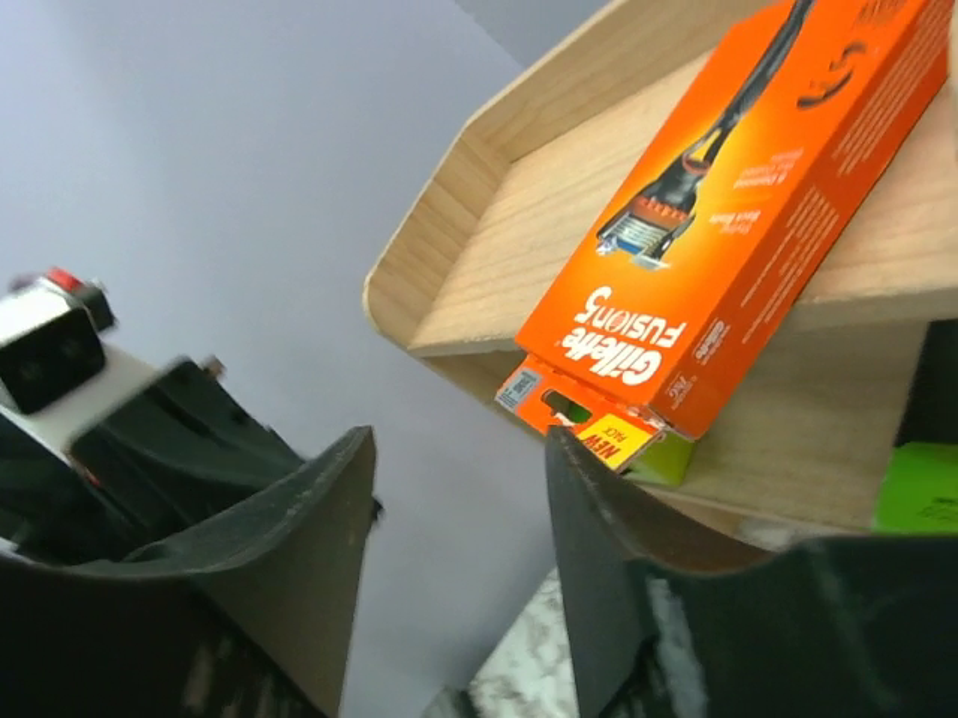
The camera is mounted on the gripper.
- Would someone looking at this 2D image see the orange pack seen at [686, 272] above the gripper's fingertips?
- yes
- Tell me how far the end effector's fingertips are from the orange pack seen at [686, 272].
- 9.8cm
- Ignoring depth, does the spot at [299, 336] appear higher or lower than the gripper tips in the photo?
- higher
